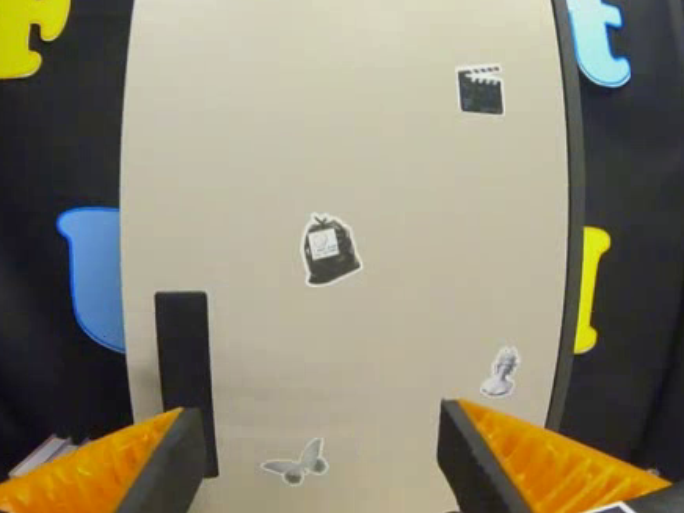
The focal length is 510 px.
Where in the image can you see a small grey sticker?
(501, 374)

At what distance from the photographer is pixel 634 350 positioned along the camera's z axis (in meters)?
1.020

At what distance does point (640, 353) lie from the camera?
1.024m

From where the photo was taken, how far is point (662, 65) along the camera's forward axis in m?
0.927

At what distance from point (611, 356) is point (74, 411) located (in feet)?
3.674

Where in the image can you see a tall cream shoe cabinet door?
(344, 239)

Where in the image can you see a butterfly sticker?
[300, 468]

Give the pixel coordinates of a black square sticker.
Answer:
(479, 90)

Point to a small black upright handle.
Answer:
[182,360]

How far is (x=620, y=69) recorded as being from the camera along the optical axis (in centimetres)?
89.9

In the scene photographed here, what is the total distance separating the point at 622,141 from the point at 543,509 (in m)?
1.065

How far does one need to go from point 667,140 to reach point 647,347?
535 mm

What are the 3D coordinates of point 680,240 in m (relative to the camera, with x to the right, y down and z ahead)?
(0.766, -0.014, 0.988)

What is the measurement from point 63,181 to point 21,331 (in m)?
0.346

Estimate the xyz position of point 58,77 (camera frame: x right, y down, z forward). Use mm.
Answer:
(-532, -370, 802)

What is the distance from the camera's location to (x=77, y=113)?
2.688 feet

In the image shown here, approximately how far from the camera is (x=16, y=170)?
2.675 feet

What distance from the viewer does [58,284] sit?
2.811 ft

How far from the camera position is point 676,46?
91.9 centimetres
